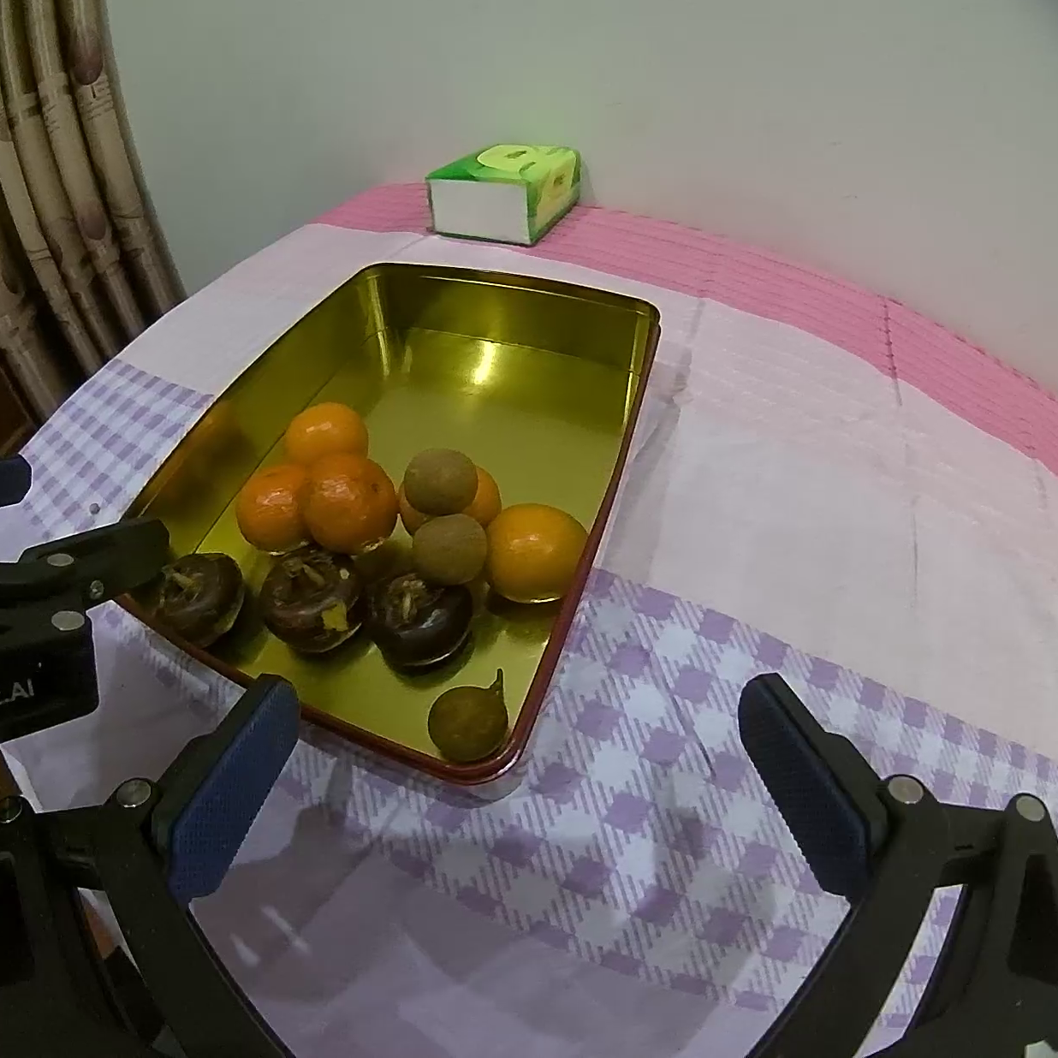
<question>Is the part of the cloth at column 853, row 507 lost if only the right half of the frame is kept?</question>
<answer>no</answer>
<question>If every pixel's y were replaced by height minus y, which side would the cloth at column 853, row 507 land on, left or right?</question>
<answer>right</answer>
